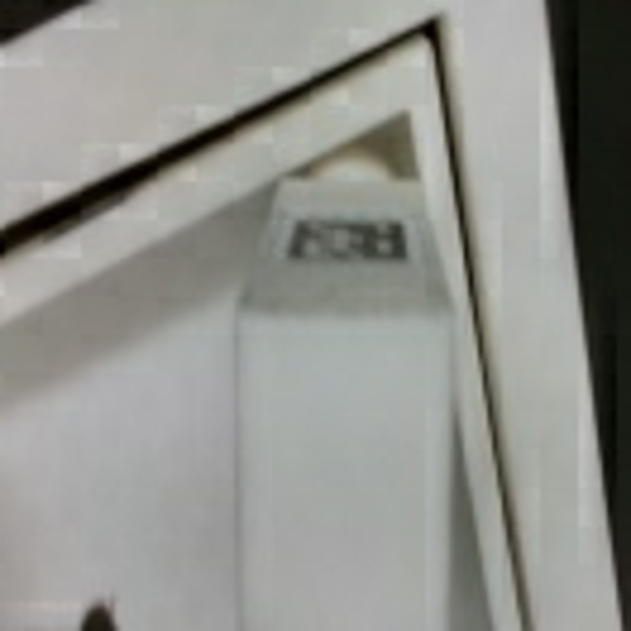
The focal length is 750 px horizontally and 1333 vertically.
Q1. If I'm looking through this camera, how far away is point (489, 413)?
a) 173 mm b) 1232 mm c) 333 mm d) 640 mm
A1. a) 173 mm

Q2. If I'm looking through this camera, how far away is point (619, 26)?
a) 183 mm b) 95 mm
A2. a) 183 mm

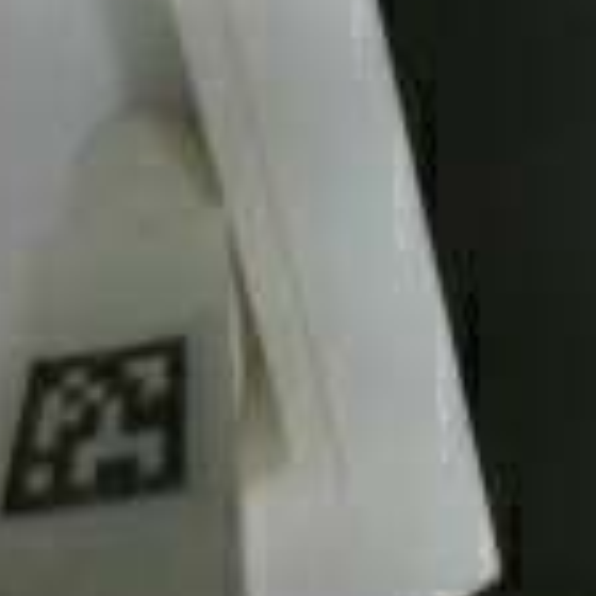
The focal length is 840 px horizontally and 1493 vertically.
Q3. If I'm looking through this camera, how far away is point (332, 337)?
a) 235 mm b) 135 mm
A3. b) 135 mm

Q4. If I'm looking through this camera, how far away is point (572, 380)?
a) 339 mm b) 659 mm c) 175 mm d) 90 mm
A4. c) 175 mm

